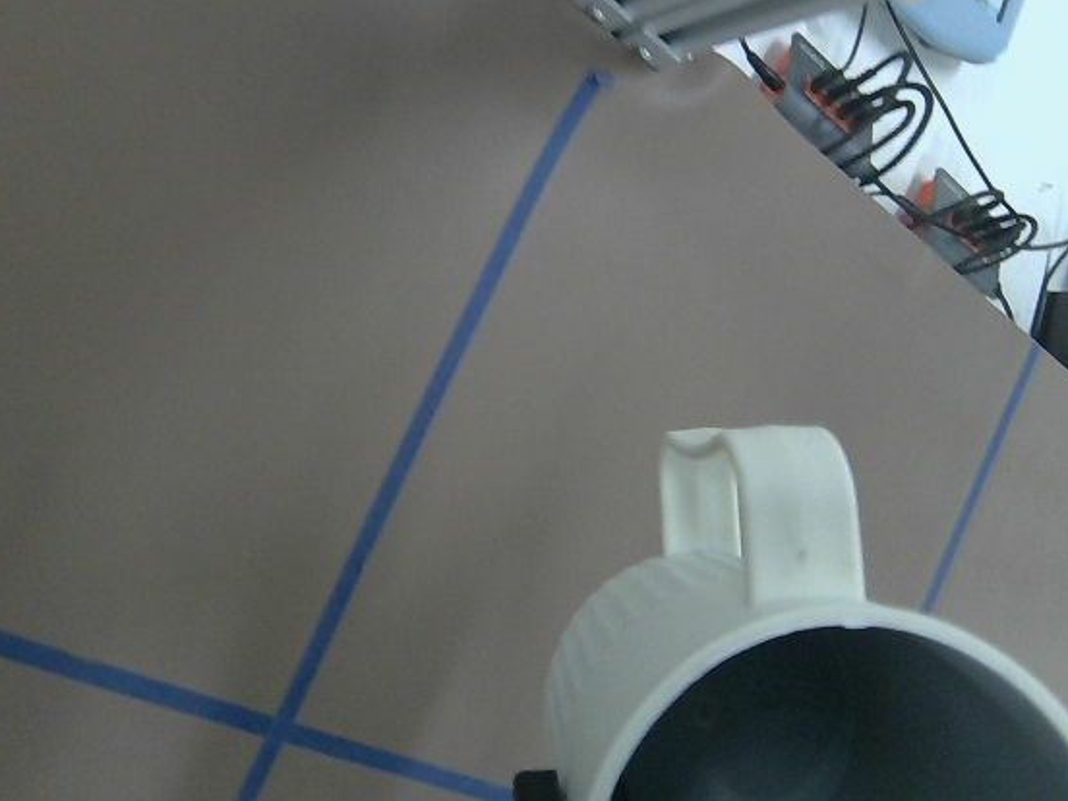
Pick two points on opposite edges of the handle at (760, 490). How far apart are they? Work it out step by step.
Real size ≈ 2.5 cm
Endpoints: (758, 428), (765, 601)
Apparent size = sqrt((765 - 758)^2 + (601 - 428)^2) = 173 px
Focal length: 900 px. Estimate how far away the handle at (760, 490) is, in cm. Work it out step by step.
Depth = focal length * real size / apparent size = 900 * 2.5 / 173 = 13.0 cm
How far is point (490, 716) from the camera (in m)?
0.470
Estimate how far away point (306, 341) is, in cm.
40.9
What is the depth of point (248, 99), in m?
0.388
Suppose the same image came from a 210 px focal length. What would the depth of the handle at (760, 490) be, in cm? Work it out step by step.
Depth = focal length * real size / apparent size = 210 * 2.5 / 173 = 3.0 cm
